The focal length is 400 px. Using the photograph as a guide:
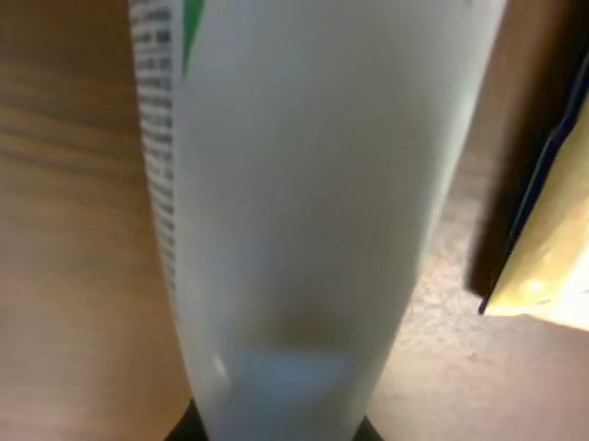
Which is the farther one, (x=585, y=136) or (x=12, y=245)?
(x=12, y=245)

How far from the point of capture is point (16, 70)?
5.69 inches

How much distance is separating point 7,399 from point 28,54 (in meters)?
0.21

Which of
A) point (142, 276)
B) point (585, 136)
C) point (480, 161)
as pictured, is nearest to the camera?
point (585, 136)

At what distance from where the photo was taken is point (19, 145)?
0.519ft

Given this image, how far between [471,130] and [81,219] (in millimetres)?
168

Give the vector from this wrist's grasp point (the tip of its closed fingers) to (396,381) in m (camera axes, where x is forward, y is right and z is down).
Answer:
(0.123, 0.061, 0.053)

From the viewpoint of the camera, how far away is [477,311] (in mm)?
196

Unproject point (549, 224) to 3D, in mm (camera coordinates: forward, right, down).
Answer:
(150, 93, 2)

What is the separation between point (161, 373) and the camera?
218mm

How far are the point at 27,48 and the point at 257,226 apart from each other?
110mm

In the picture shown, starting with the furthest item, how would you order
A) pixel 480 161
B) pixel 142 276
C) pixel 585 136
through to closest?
pixel 142 276 > pixel 480 161 > pixel 585 136

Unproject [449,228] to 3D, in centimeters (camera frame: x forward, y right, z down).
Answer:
(17.5, 6.7, 0.3)

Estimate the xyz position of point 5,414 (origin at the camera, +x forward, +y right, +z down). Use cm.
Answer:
(23.8, -18.1, 12.2)

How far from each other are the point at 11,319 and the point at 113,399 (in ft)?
0.24

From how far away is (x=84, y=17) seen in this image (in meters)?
0.14

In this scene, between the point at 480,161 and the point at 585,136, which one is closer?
the point at 585,136

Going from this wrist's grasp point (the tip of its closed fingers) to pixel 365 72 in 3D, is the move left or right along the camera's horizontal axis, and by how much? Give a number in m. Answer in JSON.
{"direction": "right", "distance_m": 0.035}

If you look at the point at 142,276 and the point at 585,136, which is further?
the point at 142,276

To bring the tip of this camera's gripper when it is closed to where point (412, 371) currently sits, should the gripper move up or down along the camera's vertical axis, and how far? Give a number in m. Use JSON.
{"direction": "down", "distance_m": 0.046}

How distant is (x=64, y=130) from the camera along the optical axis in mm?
155

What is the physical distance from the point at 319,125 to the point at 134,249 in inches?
3.98

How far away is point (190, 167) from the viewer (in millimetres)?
160

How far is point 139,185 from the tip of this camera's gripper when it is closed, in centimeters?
10.6

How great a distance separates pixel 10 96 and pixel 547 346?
0.27 m

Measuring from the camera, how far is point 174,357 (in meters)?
0.21

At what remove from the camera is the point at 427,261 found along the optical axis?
0.18m
